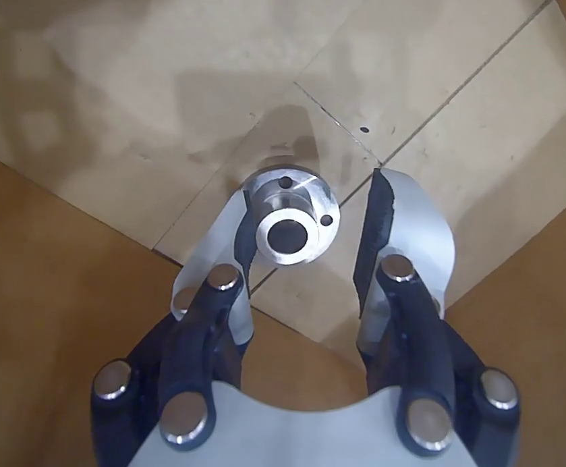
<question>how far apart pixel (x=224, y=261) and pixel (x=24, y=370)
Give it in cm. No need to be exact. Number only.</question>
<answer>7</answer>
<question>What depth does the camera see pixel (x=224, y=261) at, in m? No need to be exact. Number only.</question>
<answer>0.10</answer>
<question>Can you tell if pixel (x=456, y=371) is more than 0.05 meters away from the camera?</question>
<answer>yes</answer>
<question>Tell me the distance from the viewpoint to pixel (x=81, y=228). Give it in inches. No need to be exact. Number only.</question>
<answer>6</answer>
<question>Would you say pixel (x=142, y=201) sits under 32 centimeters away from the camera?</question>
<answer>yes</answer>
